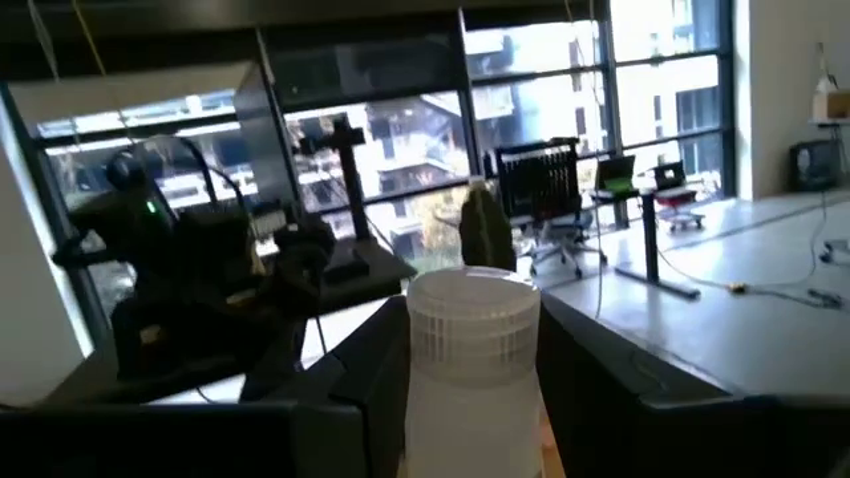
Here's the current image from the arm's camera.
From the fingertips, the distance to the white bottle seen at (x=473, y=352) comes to 19 mm.
